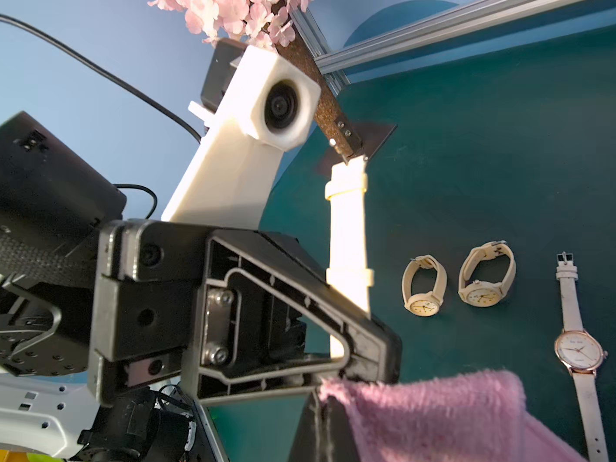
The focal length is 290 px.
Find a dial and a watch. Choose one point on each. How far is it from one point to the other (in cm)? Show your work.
Dial: at (576, 346), depth: about 24.0 cm
Watch: at (481, 293), depth: about 29.1 cm
Gap in the image plane: about 6.0 cm
Depth gap = 29.1 - 24.0 = 5.1 cm
Total distance = sqrt(gap in the image plane^2 + depth gap^2) = sqrt(6.0^2 + 5.1^2) = 7.9 cm
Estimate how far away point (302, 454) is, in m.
0.074
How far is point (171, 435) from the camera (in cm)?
40.0
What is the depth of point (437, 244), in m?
0.375
